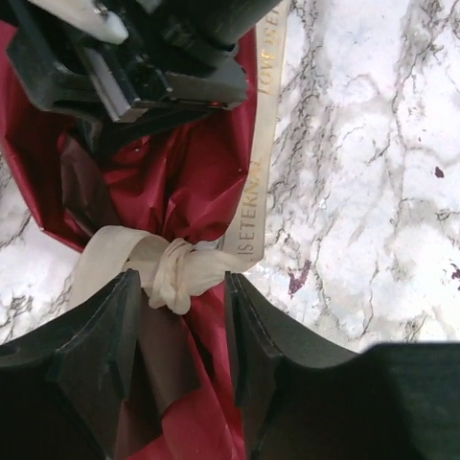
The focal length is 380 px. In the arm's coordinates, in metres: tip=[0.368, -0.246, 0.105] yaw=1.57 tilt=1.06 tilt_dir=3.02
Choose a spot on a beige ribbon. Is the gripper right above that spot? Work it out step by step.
Beige ribbon: at (177, 272)
Spot straight below the gripper: (170, 285)
Offset right in the picture ≈ 0.004 m
Offset up in the picture ≈ 0.006 m
Picture right, in the arm's axes = (cos(yaw), sin(yaw)) = (cos(1.57), sin(1.57)) = (0.001, 1.000)
Picture up, in the arm's axes = (-sin(yaw), cos(yaw)) = (-1.000, 0.001)
Move = offset right × picture right + offset up × picture up = 0.004 × (0.001, 1.000) + 0.006 × (-1.000, 0.001) = (-0.006, 0.004) m
New position = tip + move = (0.368, -0.246) + (-0.006, 0.004) = (0.362, -0.242) m
Length of the move = √((-0.006)² + 0.004²) = 0.007 m
Lined up (within 0.02 m)? 0.007 < 0.02, so yes
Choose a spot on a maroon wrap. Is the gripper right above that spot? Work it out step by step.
Maroon wrap: at (172, 184)
Spot straight below the gripper: (170, 285)
Offset right in the picture ≈ 0.002 m
Offset up in the picture ≈ 0.054 m
Picture right, in the arm's axes = (cos(yaw), sin(yaw)) = (cos(1.57), sin(1.57)) = (0.001, 1.000)
Picture up, in the arm's axes = (-sin(yaw), cos(yaw)) = (-1.000, 0.001)
Move = offset right × picture right + offset up × picture up = 0.002 × (0.001, 1.000) + 0.054 × (-1.000, 0.001) = (-0.054, 0.002) m
New position = tip + move = (0.368, -0.246) + (-0.054, 0.002) = (0.314, -0.244) m
Length of the move = √((-0.054)² + 0.002²) = 0.054 m
Lined up (within 0.02 m)? 0.054 ≥ 0.02, so no
